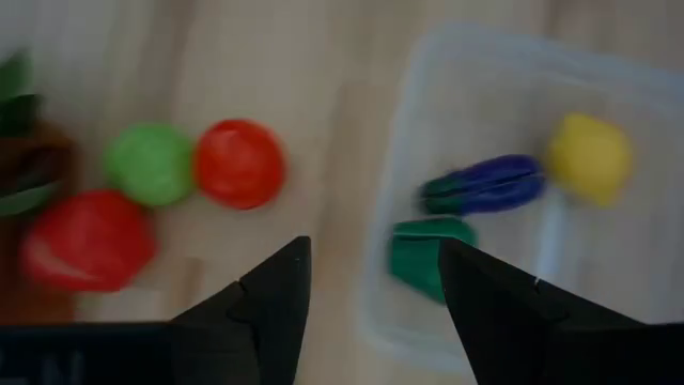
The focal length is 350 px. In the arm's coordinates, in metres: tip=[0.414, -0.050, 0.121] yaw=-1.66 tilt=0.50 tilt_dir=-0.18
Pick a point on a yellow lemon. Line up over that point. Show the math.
Yellow lemon: at (590, 149)
Going straight down, the gripper lands at: (351, 253)
Gap right in the image ~ 0.136 m
Gap up in the image ~ 0.059 m
Image right, in the arm's axes = (cos(yaw), sin(yaw)) = (cos(-1.66), sin(-1.66)) = (-0.089, -0.996)
Image up, in the arm's axes = (-sin(yaw), cos(yaw)) = (0.996, -0.089)
Move = gap right * image right + gap up * image up = 0.136 * (-0.089, -0.996) + 0.059 * (0.996, -0.089) = (0.047, -0.141) m
New position = tip + move = (0.414, -0.050) + (0.047, -0.141) = (0.461, -0.191) m
Length of the move = sqrt(0.047**2 + (-0.141)**2) = 0.149 m
Already lined up (within 0.02 m)? 0.149 >= 0.02, so no
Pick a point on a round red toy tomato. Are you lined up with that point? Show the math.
Round red toy tomato: at (238, 155)
Going straight down, the gripper lands at: (351, 253)
Gap right in the image ~ -0.066 m
Gap up in the image ~ 0.054 m
Image right, in the arm's axes = (cos(yaw), sin(yaw)) = (cos(-1.66), sin(-1.66)) = (-0.089, -0.996)
Image up, in the arm's axes = (-sin(yaw), cos(yaw)) = (0.996, -0.089)
Move = gap right * image right + gap up * image up = -0.066 * (-0.089, -0.996) + 0.054 * (0.996, -0.089) = (0.060, 0.061) m
New position = tip + move = (0.414, -0.050) + (0.060, 0.061) = (0.474, 0.011) m
Length of the move = sqrt(0.060**2 + 0.061**2) = 0.086 m
Lined up (within 0.02 m)? 0.086 >= 0.02, so no
